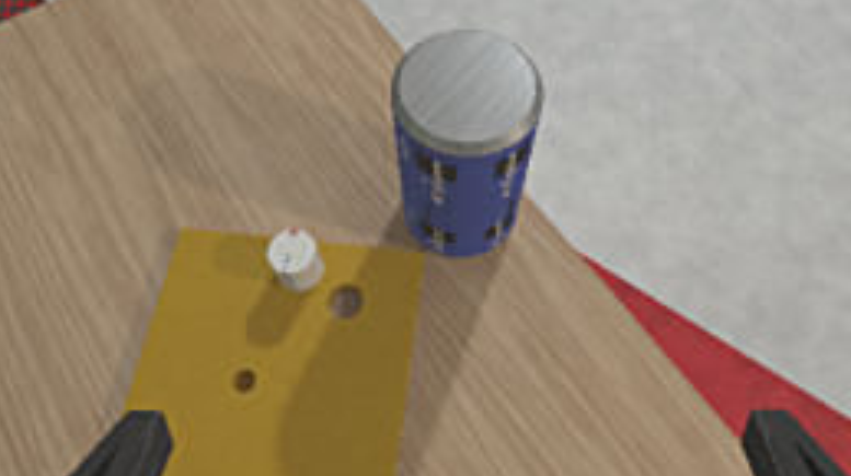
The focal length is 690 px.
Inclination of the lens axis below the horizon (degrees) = 67
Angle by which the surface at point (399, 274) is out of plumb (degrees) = 90
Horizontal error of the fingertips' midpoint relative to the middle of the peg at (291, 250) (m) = 0.138
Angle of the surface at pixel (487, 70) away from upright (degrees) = 90
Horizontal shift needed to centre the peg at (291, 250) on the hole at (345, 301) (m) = 0.030
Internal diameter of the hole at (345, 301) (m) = 0.019
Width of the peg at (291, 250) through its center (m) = 0.023
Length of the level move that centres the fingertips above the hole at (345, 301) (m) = 0.110
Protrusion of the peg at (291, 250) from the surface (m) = 0.027
